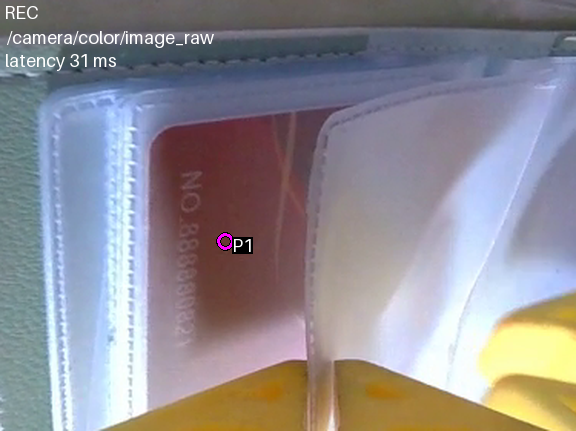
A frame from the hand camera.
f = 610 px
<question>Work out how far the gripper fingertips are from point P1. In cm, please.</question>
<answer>About 3 centimeters</answer>
